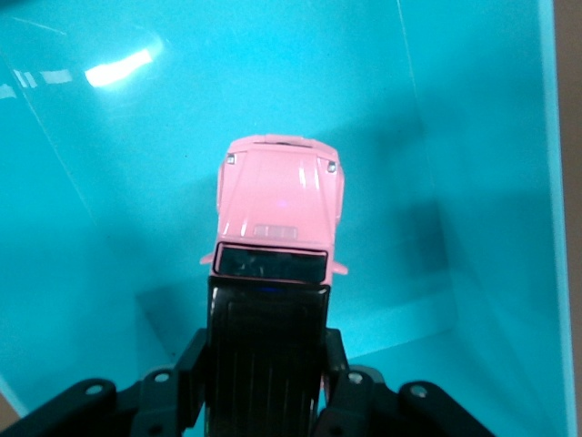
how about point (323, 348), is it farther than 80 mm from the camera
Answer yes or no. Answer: Yes
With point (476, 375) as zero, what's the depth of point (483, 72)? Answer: -80 mm
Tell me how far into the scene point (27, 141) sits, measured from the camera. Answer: 204 mm
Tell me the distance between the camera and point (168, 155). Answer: 223 mm
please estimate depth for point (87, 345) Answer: 206 mm
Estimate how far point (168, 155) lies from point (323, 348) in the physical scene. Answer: 153 mm
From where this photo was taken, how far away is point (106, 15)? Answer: 198 mm
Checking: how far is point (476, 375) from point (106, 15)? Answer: 326 mm
